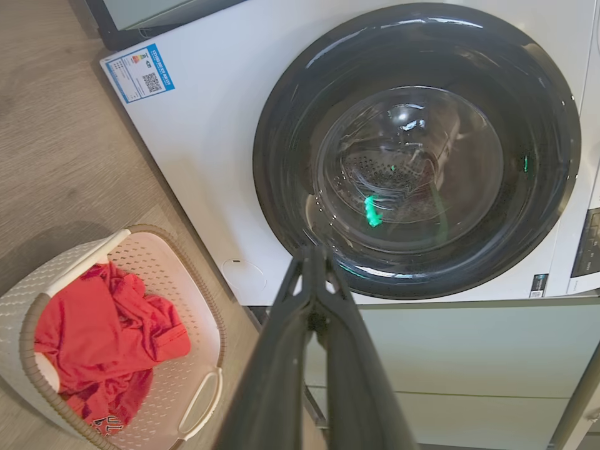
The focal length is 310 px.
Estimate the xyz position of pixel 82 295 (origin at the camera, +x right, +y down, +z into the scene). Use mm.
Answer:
(-290, 94, 424)

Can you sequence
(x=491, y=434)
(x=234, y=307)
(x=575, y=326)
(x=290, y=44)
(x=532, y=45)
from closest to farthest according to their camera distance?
(x=532, y=45) < (x=290, y=44) < (x=575, y=326) < (x=234, y=307) < (x=491, y=434)

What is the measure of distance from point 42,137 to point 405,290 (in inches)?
25.01

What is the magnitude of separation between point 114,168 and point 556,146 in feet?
2.241

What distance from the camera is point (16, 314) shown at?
0.310m

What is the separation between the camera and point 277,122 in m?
0.451

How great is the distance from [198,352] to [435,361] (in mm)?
609

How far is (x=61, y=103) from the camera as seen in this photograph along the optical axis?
47.9 centimetres

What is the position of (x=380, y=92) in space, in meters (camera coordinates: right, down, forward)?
(0.113, -0.187, 0.416)

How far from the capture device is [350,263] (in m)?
0.578

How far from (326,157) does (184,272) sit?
29.0 centimetres

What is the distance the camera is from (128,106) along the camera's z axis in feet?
1.793

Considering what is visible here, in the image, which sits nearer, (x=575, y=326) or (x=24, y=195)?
(x=24, y=195)

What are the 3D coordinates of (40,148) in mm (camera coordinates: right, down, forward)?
(-371, -110, 447)

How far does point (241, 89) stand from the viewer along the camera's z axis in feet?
1.523

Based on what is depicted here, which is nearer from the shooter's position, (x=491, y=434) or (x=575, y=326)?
(x=575, y=326)

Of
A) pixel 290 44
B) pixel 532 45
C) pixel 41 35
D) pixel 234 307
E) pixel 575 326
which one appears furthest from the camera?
pixel 234 307

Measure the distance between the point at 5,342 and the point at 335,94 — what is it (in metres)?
0.467

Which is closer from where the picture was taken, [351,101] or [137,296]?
[351,101]

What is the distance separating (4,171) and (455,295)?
764 millimetres

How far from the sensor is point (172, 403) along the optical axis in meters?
0.484

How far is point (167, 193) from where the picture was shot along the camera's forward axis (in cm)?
65.9

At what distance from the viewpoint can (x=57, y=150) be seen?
469 millimetres
